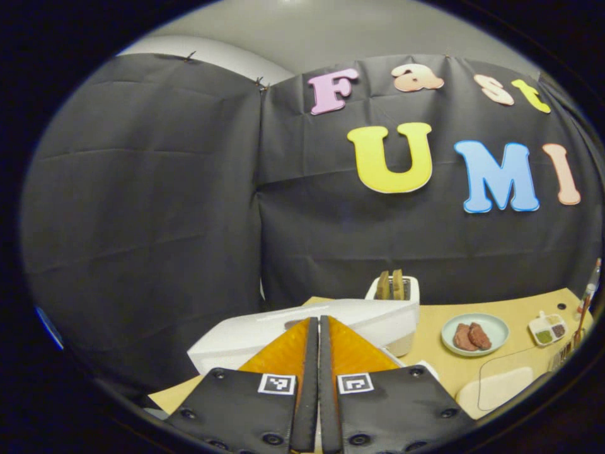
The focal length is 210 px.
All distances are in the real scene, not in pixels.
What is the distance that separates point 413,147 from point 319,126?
1.547 ft

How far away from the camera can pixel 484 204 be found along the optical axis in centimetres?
49.3

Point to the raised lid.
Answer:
(252, 335)

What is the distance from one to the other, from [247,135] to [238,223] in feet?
1.903

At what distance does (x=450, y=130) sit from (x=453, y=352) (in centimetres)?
85.7

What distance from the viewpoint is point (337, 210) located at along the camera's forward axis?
2.745 ft

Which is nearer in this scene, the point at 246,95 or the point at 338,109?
the point at 338,109

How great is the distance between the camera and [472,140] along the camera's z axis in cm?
48.3

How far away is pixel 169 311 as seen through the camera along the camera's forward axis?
640 millimetres

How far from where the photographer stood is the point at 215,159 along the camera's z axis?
873 mm

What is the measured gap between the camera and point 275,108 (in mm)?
1051

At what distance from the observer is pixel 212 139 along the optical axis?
33.28 inches

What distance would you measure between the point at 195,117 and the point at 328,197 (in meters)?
0.808

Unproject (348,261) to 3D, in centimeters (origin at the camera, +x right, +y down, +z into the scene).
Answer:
(19.6, 16.9, 82.5)

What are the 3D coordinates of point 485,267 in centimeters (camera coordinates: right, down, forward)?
(67.5, 16.8, 49.7)

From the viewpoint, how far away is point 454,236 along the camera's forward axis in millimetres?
577

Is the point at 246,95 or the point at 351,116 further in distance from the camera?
the point at 246,95

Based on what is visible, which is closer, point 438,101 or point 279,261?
point 438,101
